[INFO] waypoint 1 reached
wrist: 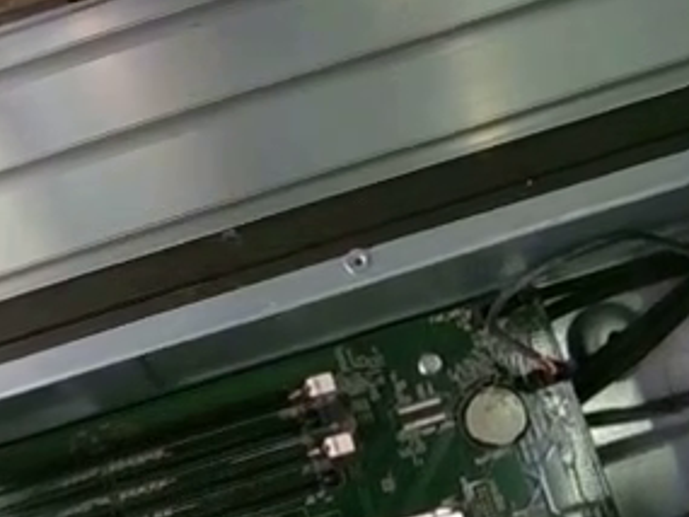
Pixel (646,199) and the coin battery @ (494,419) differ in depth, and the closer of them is pixel (646,199).
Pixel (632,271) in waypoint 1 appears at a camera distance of 36.9cm.
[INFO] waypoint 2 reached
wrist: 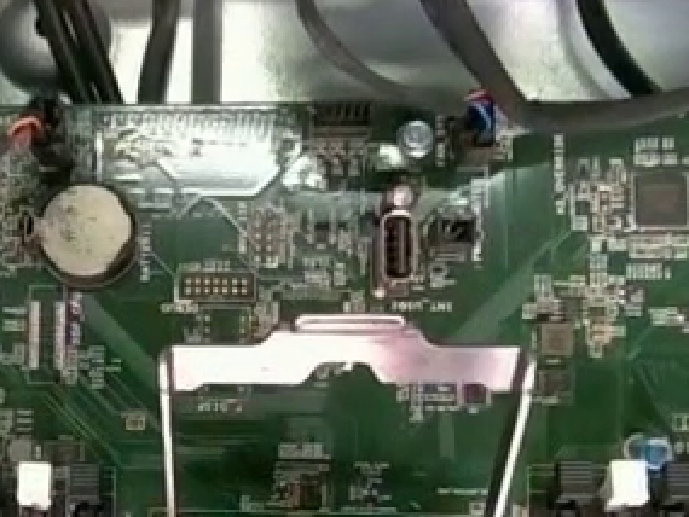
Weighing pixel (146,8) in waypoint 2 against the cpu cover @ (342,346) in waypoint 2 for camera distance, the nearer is the cpu cover @ (342,346) in waypoint 2.
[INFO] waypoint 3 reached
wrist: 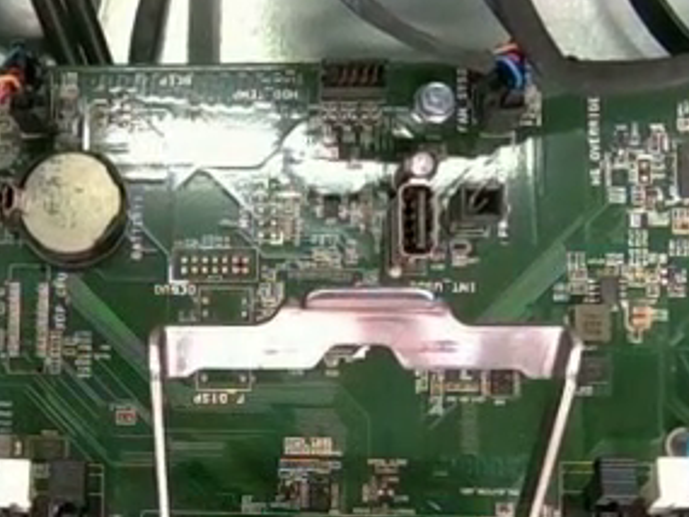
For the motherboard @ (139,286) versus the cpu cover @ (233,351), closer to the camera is the cpu cover.
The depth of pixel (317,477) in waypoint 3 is 18.1cm.
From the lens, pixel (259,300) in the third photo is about 18.7cm away.
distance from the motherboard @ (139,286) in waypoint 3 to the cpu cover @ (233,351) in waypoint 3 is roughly 5.5cm
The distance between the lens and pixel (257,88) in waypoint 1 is 38.0cm.
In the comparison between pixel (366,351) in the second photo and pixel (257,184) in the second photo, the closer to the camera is pixel (366,351) in the second photo.
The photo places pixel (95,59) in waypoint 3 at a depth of 20.6cm.
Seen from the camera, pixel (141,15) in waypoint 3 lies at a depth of 21.3cm.
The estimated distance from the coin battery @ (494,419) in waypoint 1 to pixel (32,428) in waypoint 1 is 15.7cm.
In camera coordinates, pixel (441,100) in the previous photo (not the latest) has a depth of 22.5cm.
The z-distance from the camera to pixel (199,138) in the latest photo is 19.3cm.
